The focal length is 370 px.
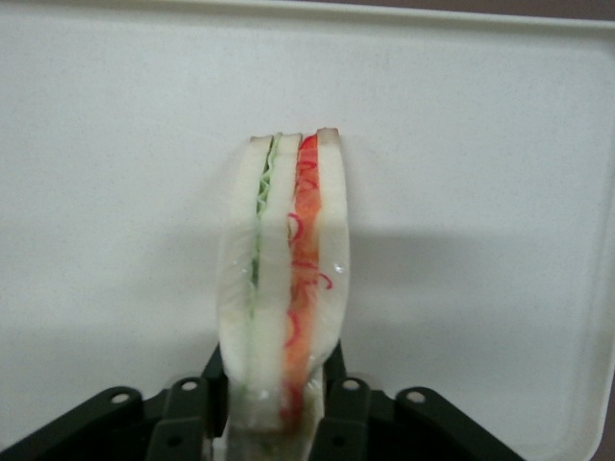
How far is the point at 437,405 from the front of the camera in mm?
105

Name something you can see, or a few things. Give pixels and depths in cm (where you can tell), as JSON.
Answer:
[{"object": "sandwich", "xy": [283, 278], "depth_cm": 13.4}, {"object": "tray", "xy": [480, 144]}]

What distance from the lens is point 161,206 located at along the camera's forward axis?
0.198 m

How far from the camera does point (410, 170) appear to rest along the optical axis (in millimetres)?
203

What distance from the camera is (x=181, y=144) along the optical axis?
19.3 cm

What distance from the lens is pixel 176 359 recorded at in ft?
0.703

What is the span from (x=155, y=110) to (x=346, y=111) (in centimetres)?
9.8

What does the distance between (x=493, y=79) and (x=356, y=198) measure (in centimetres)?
9.6

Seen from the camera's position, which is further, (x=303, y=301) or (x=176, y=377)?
(x=176, y=377)

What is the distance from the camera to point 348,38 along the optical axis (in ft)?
0.620

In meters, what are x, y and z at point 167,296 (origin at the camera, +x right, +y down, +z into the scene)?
(-0.079, 0.034, 0.207)

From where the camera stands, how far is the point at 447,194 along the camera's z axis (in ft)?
0.676

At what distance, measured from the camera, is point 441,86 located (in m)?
0.196

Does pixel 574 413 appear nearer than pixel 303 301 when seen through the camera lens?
No

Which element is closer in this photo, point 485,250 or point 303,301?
point 303,301

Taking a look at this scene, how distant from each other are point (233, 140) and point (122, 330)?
12.4 cm

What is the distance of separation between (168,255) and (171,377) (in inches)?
2.87

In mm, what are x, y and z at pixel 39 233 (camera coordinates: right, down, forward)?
(-144, -1, 197)
